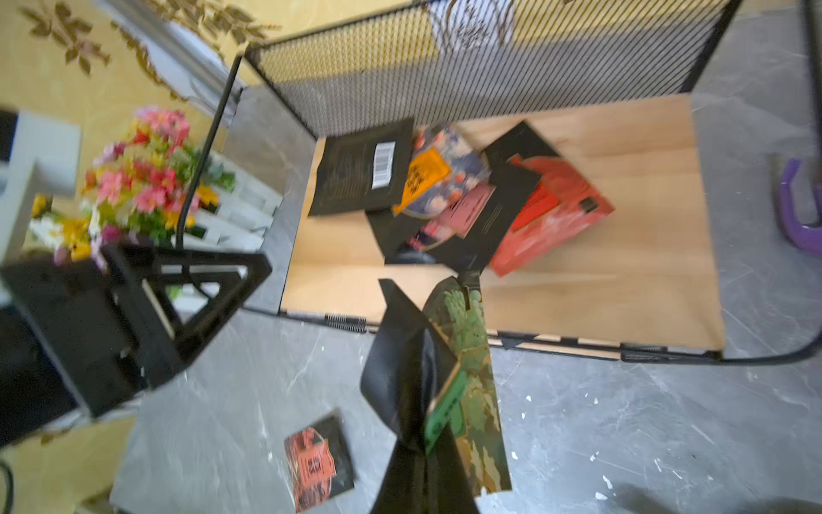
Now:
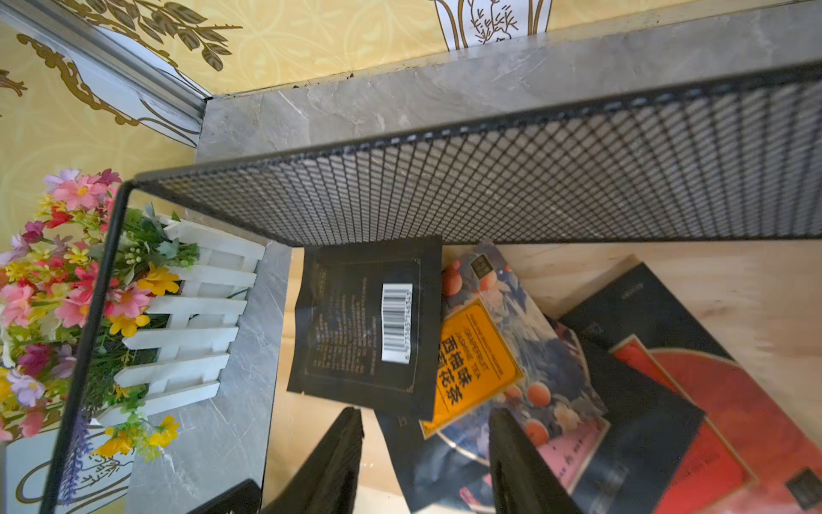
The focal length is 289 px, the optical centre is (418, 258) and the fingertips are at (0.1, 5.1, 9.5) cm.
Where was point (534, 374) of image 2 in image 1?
[458, 169]
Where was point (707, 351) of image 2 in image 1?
[551, 155]
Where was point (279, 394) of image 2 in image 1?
[301, 226]
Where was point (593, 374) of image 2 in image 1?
[490, 168]
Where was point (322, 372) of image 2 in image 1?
[332, 202]
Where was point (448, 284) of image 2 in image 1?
[416, 144]
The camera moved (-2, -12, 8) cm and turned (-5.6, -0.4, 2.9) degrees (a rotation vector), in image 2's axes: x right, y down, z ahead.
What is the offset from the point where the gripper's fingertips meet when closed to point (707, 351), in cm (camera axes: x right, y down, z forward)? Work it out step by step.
In image 1: (551, 155)
Lens distortion: small
With the camera's turn undone = (551, 155) rotated by (5.6, 0.4, -2.9) degrees = (553, 114)
Disparity in y = 114 - 351 = -237 px
Pixels from centre = 114 - 258 = -144 px
Depth = (focal length · move down - pixels from centre · move ahead) / disparity = (289 · (-12) - (-144) · 8) / (-237) = (-3468 - (-1152)) / (-237) = -2316 / (-237) = 9.8 cm
Right of the camera ≈ 9.8 cm
Down from the camera ≈ 3.0 cm
From the fingertips = (right, down, depth) - fingertips = (9.8, 3.0, 9.8) - (0.1, 5.1, 9.5) = (9.7, -2.1, 0.3) cm
Between the fingers? no
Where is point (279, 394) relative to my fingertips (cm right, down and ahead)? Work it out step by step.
In image 1: (301, 226)
Lens distortion: small
With the camera's turn undone = (301, 226) rotated by (5.6, 0.4, -2.9) degrees = (299, 203)
Disparity in y = 203 - 394 = -191 px
Pixels from centre = 203 - 258 = -55 px
Depth = (focal length · move down - pixels from centre · move ahead) / disparity = (289 · (-12) - (-55) · 8) / (-191) = (-3468 - (-440)) / (-191) = -3028 / (-191) = 15.9 cm
Right of the camera ≈ -7.7 cm
Down from the camera ≈ 7.0 cm
From the fingertips = (right, down, depth) - fingertips = (-7.7, 7.0, 15.9) - (0.1, 5.1, 9.5) = (-7.8, 1.9, 6.4) cm
Between the fingers? no
